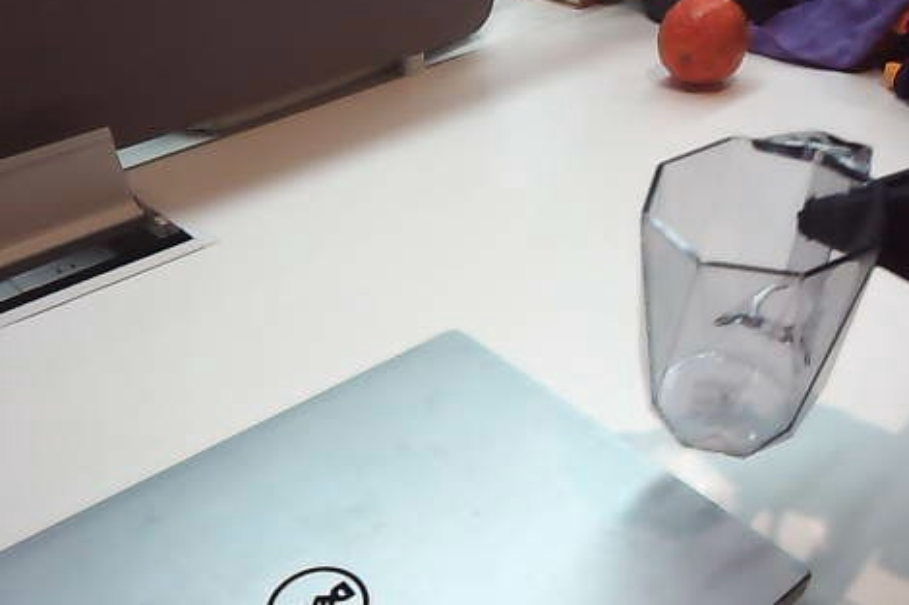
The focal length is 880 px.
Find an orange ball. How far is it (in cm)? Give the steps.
Pixel: (703, 37)
Edges: (656, 41), (747, 41)
Span in the image = 747 - 656 = 91 px
Real span ≈ 7.7 cm
Depth = focal length × real span / span in the image = 880 × 7.7 / 91 = 74.5 cm
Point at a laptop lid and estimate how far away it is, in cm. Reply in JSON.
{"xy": [397, 559], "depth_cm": 35.9}
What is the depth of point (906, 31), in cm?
77.2
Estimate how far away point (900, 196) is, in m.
0.321
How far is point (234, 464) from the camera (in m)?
0.407
